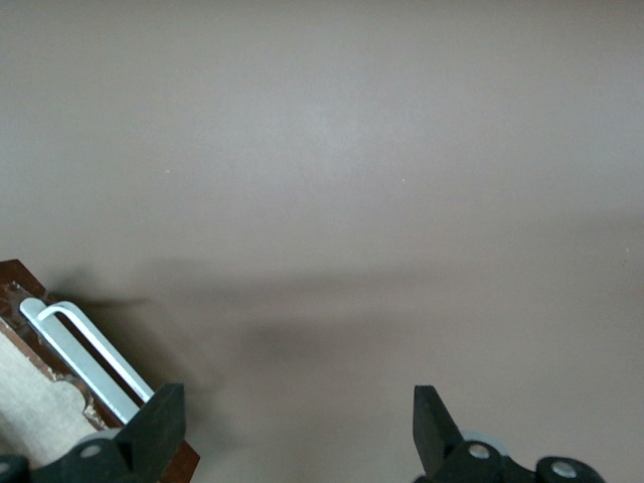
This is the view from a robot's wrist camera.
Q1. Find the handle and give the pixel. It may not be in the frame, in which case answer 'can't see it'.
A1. 86,356

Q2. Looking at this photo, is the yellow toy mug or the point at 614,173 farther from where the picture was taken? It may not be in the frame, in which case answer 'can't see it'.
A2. can't see it

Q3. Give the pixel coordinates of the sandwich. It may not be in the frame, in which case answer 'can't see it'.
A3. can't see it

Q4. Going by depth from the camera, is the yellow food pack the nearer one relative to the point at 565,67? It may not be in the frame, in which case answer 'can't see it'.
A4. can't see it

